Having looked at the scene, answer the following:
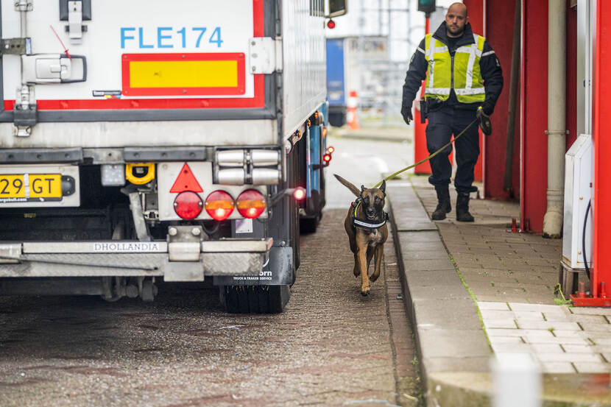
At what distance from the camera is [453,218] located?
21.0 m

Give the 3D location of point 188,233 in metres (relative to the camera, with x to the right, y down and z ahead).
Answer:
(-0.64, 0.16, 11.09)

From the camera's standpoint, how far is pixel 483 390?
9000 mm

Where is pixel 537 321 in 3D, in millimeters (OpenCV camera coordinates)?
(1344, 681, 11750)

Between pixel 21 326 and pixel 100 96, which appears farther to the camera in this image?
pixel 21 326

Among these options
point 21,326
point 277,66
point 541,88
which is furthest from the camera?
point 541,88

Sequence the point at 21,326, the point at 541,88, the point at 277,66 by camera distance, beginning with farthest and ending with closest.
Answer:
the point at 541,88 > the point at 21,326 > the point at 277,66

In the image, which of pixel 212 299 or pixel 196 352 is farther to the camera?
pixel 212 299

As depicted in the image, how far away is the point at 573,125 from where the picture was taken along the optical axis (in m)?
18.3

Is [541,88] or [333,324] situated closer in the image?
[333,324]

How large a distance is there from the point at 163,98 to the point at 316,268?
7.31 meters

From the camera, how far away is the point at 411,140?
57500 mm

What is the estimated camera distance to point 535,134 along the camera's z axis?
61.9ft

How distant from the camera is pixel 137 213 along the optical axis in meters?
11.3

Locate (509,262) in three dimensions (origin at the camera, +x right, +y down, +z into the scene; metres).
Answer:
(1.58, 0.46, 15.78)

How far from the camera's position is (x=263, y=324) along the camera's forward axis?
1354 centimetres

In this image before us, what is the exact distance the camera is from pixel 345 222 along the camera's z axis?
16.3m

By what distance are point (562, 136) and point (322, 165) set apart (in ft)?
10.3

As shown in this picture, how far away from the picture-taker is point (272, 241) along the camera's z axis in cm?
1157

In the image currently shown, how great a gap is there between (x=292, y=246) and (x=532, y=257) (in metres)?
3.35

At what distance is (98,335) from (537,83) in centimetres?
701

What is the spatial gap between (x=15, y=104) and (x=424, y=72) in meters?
9.56

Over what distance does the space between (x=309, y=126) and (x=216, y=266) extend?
713 cm
